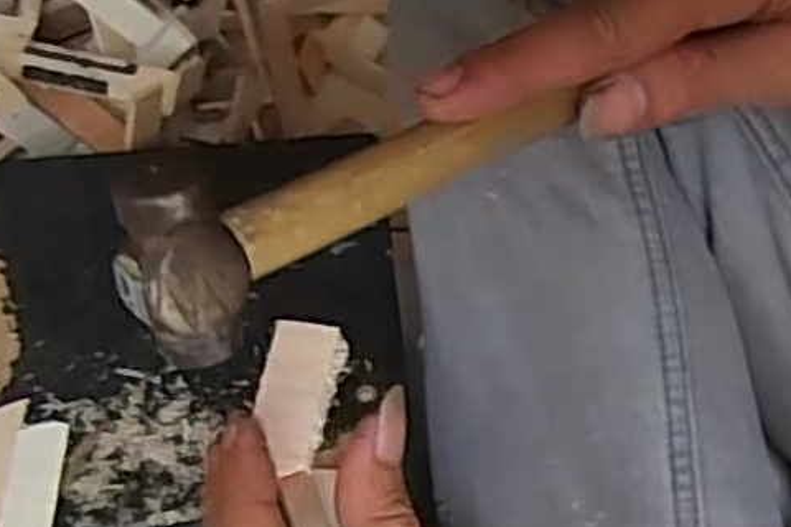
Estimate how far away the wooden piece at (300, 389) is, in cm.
30.3
